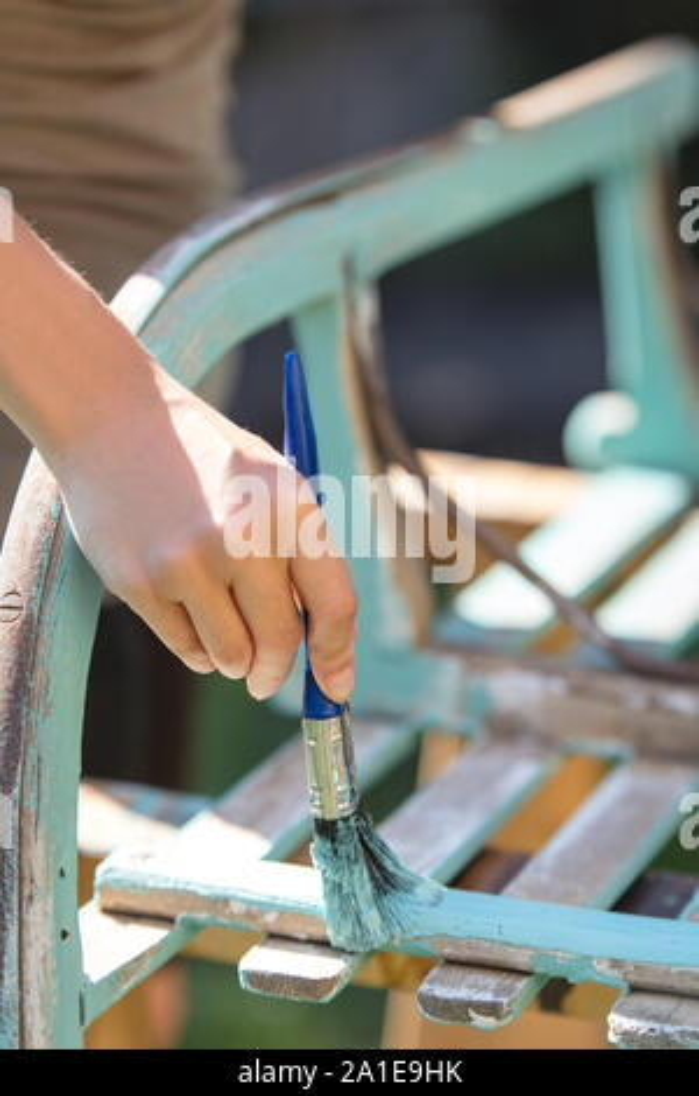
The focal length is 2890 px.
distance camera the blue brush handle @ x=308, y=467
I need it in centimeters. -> 100.2 centimetres.
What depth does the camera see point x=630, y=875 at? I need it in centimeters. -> 116.9 centimetres.
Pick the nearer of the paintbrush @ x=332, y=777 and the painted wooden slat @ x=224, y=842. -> The paintbrush.
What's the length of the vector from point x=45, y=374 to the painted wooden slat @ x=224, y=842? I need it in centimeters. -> 28.2 centimetres.
